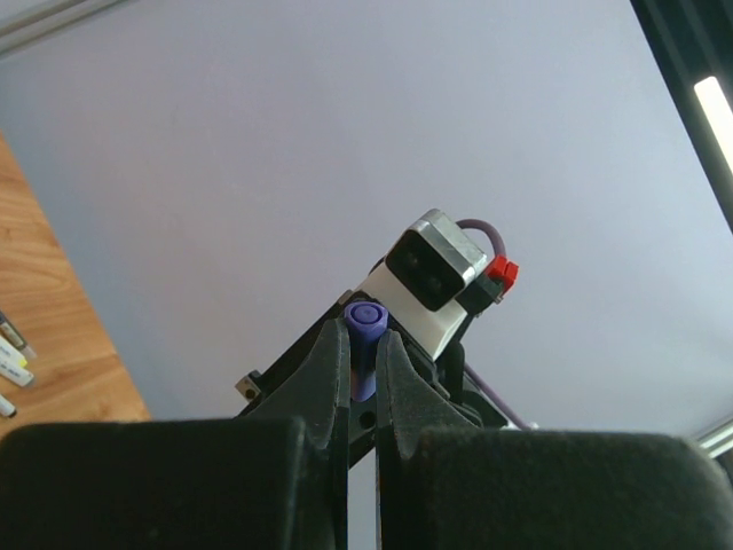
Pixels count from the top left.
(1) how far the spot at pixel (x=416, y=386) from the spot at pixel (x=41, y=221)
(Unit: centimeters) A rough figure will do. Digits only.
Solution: 68
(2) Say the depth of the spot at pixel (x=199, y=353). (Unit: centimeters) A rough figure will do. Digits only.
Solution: 72
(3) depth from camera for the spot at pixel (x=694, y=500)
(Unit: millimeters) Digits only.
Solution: 31
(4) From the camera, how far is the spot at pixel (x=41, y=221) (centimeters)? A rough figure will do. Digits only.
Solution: 63
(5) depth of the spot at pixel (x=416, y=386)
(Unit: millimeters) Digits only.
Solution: 98
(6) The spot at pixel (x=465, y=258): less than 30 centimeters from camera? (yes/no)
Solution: Yes
